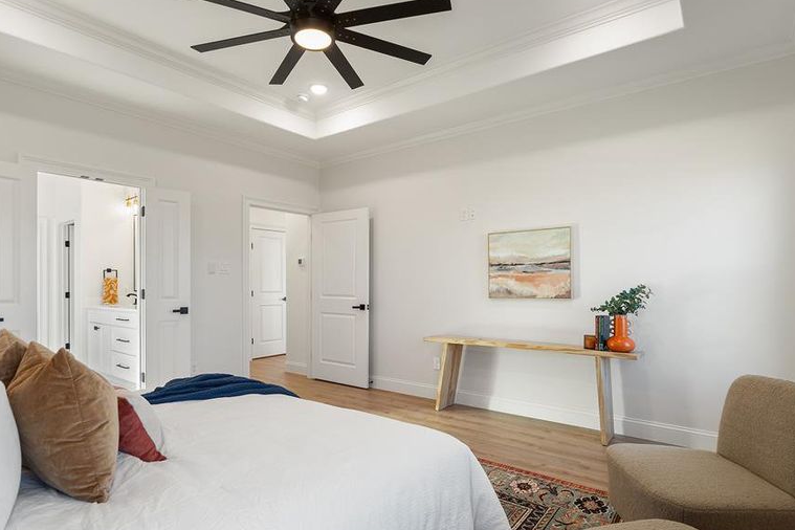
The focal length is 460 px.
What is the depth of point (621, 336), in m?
3.406
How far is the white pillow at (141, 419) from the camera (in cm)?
152.1
